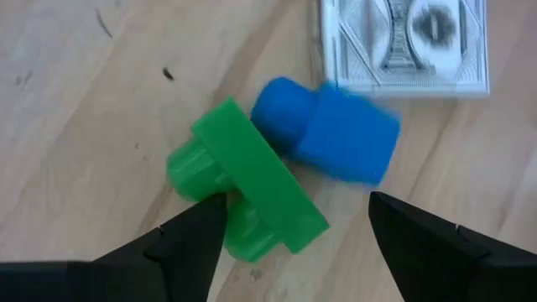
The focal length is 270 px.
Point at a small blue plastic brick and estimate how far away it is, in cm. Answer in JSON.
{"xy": [323, 126], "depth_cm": 10.2}
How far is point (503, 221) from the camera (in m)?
0.167
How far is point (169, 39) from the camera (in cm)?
11.9
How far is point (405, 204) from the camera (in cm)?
9.1
